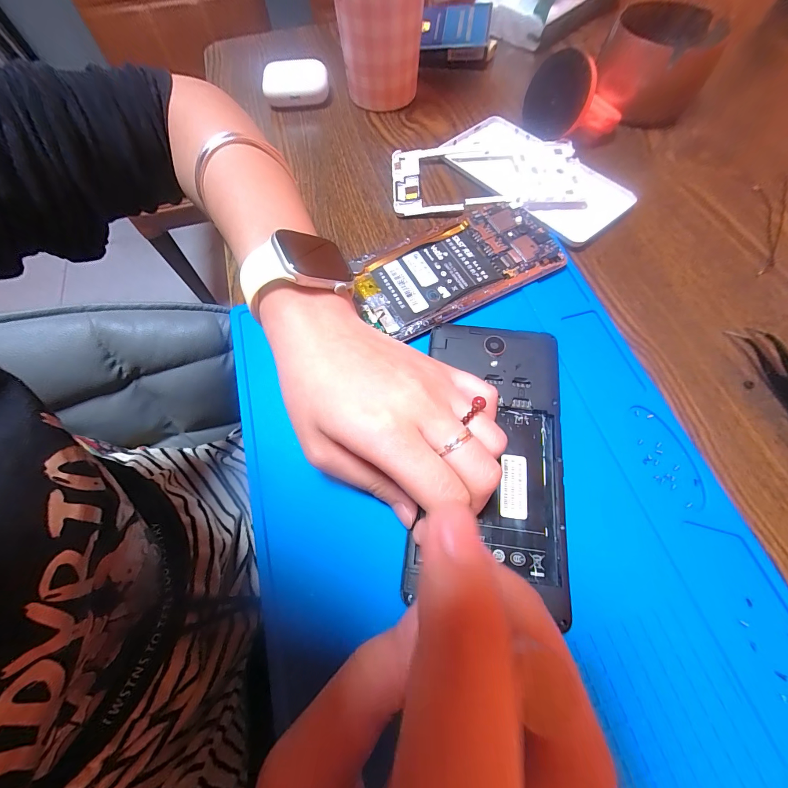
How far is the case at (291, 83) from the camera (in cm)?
31.0
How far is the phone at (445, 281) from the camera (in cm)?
22.6
